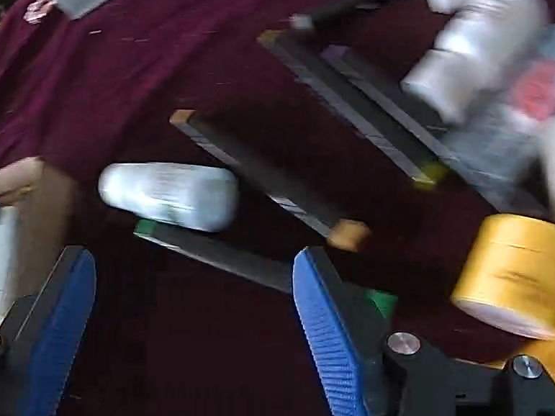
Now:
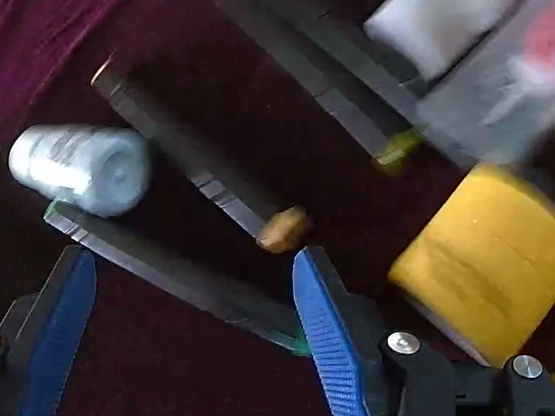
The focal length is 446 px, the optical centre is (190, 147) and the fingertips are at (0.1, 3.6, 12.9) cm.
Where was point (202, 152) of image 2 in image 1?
[280, 178]
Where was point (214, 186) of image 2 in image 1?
[290, 203]
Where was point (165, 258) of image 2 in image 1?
[249, 264]
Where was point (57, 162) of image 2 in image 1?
[157, 187]
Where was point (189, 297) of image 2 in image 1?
[269, 296]
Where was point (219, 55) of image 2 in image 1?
[288, 103]
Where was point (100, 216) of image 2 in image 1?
[204, 231]
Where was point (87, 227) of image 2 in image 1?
[177, 242]
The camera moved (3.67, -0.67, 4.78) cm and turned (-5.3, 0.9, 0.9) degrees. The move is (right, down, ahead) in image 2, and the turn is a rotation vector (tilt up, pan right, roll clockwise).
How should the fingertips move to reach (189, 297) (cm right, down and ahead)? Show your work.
Same point in image 1: (269, 296)
Lens distortion: too large to triangulate
Depth ≈ 13.5 cm
Right of the camera ≈ 0.0 cm
Down from the camera ≈ 4.7 cm
From the fingertips = (right, down, depth) − fingertips = (0.0, 4.7, 13.5) − (0.1, 3.6, 12.9) = (-0.1, 1.1, 0.6) cm
Would the fingertips close on that exact spot? maybe
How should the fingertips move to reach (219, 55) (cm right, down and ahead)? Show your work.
Same point in image 1: (288, 103)
Lens distortion: small
Corrected for the turn = (288, 103) rotated by (5.3, -0.9, -0.9) degrees = (281, 60)
Parallax in x = 281 − 219 = 62 px
Pixels from centre = 281 − 190 = 91 px
Depth = (focal length × move right − pixels from centre × move ahead) ÷ parallax = (446 × 3.67 − 91 × 4.78) ÷ 62 = (1636.82 − 434.98) ÷ 62 = 1201.84 ÷ 62 = 19.4 cm
Right of the camera = (x − centre x) × depth ÷ focal length = (219 − 190) × 19.4 ÷ 446 = 1.3 cm
Down from the camera = (y − centre y) × depth ÷ focal length = (55 − 147) × 19.4 ÷ 446 = -4.0 cm
From the fingertips = (right, down, depth) − fingertips = (1.3, -4.0, 19.4) − (0.1, 3.6, 12.9) = (1.2, -7.6, 6.5) cm
Would the fingertips close on that exact spot? no
